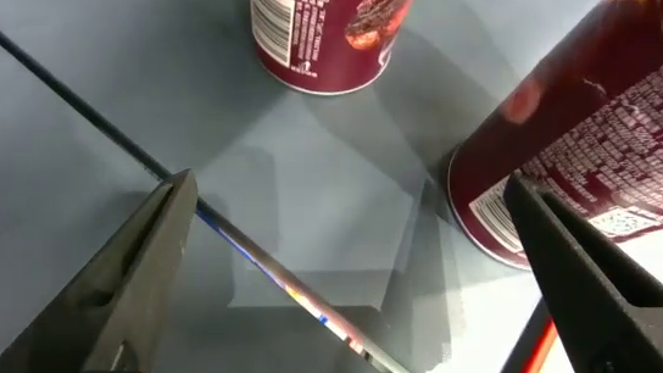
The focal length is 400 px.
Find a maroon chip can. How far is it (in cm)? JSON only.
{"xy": [326, 18], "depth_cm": 14.0}
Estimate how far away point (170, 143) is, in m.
0.170
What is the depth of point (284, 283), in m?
0.154
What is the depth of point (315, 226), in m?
0.163
